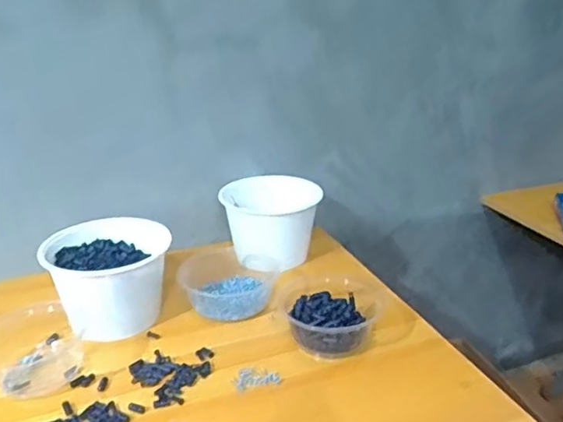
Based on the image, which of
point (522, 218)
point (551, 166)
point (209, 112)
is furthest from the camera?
point (551, 166)

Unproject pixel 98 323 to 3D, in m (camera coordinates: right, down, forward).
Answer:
(-0.222, 0.136, 0.691)

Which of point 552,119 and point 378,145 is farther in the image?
point 552,119

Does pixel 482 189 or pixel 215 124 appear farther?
pixel 482 189

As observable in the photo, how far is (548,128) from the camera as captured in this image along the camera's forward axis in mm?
1121

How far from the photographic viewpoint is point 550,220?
3.037ft

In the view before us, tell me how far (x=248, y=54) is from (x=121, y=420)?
538 mm

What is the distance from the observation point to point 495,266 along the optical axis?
110.8 cm

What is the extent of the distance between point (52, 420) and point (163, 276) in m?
0.23

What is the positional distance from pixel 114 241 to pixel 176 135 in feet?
0.62

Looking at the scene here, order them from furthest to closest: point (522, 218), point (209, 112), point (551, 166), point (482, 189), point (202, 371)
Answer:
point (551, 166), point (482, 189), point (522, 218), point (209, 112), point (202, 371)

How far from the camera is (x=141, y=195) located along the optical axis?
886 millimetres

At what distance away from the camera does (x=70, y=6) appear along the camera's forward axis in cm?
75.7

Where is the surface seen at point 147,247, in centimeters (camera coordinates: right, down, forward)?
(-18.5, 5.1, 78.5)

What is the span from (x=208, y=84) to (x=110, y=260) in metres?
0.30

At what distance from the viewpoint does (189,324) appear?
2.427 ft

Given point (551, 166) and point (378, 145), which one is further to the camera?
point (551, 166)

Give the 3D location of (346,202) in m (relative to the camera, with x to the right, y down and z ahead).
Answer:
(0.114, -0.014, 0.992)

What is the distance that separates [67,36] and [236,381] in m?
0.51

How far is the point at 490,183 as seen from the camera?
109.6 cm

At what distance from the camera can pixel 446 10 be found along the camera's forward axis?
0.89m

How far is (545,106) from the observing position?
107.8 centimetres

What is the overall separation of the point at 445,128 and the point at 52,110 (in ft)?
2.11
